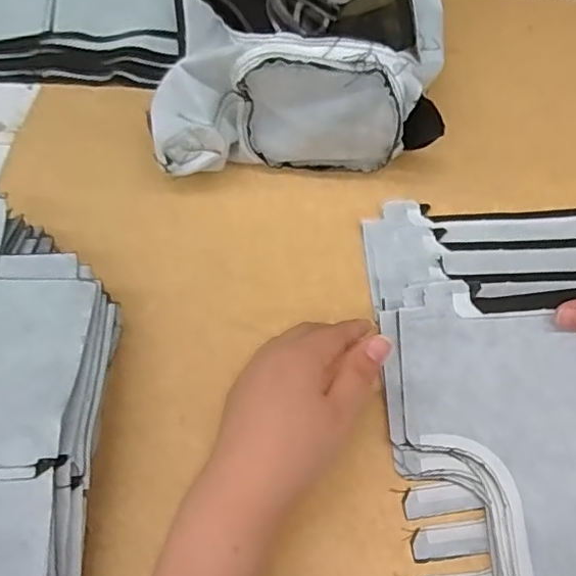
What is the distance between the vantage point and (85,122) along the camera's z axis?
531mm

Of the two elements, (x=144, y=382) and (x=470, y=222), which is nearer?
(x=144, y=382)

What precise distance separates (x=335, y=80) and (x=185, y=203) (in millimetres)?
145

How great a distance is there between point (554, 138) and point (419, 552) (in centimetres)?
37.3

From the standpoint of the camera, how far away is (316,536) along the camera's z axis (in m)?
0.32

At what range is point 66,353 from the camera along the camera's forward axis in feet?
1.16

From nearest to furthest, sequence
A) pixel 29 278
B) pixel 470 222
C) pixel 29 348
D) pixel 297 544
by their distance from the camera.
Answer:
pixel 297 544 < pixel 29 348 < pixel 29 278 < pixel 470 222

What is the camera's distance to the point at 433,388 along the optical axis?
35.7 cm

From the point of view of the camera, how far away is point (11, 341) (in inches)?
14.14

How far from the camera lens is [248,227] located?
1.501ft

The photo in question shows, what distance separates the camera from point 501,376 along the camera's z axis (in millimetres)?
350

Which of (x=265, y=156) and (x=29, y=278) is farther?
(x=265, y=156)

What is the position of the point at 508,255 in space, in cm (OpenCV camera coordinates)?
(16.8, -2.3, 43.1)

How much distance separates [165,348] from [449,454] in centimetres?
19.8

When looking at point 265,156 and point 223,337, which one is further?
point 265,156

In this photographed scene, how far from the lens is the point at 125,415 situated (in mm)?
374

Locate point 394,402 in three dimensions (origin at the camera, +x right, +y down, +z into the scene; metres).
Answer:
(0.069, 0.075, 0.360)

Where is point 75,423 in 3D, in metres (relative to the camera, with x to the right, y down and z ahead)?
(-0.113, 0.076, 0.327)

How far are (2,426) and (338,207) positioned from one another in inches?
10.72

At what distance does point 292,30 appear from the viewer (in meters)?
0.43

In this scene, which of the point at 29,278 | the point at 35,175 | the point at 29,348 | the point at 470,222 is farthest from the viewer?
the point at 35,175

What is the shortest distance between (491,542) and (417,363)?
0.12 m

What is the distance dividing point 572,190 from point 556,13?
0.784ft
